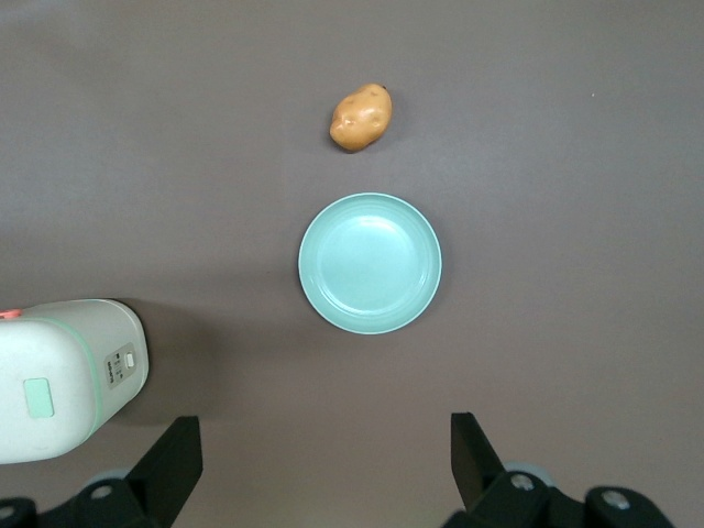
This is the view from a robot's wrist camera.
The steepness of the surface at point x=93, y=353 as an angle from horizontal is 86°.
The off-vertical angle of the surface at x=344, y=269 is 89°.
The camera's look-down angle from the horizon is 83°.
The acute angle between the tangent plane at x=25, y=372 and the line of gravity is 87°.
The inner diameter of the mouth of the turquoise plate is 18.3 centimetres.
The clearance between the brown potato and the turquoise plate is 5.8 centimetres.
